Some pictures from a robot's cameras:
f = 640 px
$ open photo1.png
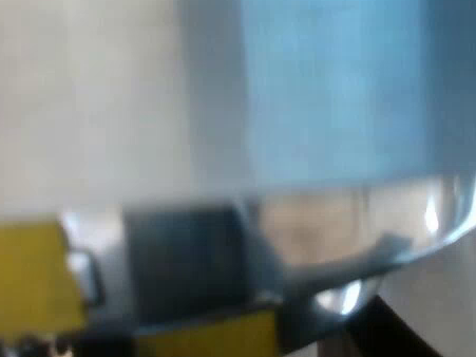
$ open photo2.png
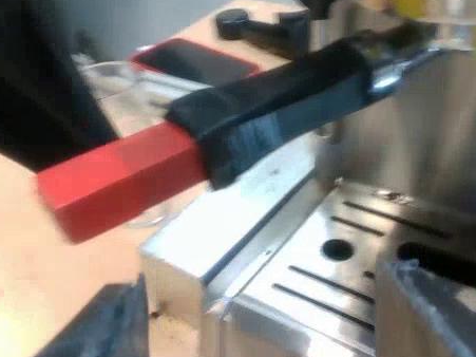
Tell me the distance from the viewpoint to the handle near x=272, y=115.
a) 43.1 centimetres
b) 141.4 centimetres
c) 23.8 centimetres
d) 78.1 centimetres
c) 23.8 centimetres
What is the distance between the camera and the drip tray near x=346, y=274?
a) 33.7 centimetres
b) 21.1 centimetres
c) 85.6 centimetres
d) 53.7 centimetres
a) 33.7 centimetres
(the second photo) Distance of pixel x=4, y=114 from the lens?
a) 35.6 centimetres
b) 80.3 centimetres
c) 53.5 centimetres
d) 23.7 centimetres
d) 23.7 centimetres
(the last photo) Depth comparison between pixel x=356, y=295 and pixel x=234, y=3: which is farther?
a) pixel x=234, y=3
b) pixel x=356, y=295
a) pixel x=234, y=3
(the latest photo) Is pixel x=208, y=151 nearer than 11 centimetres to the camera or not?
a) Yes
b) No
b) No
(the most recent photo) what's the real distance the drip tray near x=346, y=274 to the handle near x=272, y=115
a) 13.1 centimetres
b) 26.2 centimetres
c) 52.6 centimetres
a) 13.1 centimetres
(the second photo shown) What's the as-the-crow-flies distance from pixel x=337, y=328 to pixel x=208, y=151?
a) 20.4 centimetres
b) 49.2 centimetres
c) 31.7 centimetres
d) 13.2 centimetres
d) 13.2 centimetres
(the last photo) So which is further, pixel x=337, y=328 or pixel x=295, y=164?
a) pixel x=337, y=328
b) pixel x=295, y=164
b) pixel x=295, y=164
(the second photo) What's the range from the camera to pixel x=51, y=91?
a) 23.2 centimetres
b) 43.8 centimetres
a) 23.2 centimetres
